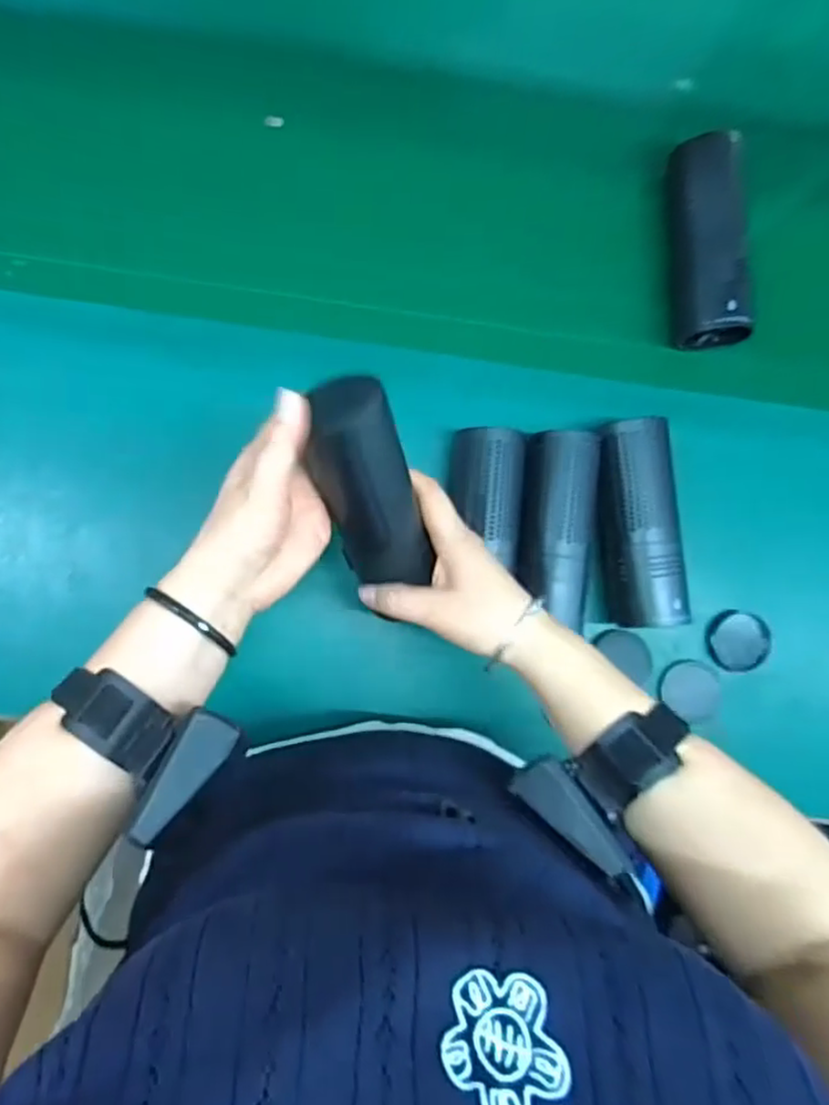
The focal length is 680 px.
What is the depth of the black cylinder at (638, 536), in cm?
54.2
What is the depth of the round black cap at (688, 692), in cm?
57.1
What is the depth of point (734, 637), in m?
0.56
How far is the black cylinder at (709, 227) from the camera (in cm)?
55.2
